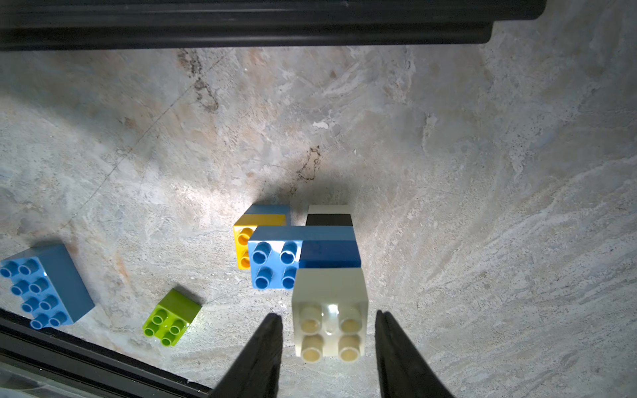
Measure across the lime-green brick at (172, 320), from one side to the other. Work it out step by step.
Physical size: about 3.2 cm
Edge pixels: (155, 308), (185, 329)
Apparent size = sqrt((185 - 155)^2 + (329 - 308)^2) = 37 px
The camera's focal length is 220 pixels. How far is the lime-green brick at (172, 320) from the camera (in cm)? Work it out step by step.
Depth = focal length * physical size / apparent size = 220 * 3.2 / 37 = 19.0 cm
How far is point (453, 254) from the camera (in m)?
0.211
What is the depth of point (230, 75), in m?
0.158
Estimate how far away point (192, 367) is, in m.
0.243
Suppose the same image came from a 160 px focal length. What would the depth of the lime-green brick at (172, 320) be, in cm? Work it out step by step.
Depth = focal length * physical size / apparent size = 160 * 3.2 / 37 = 13.8 cm
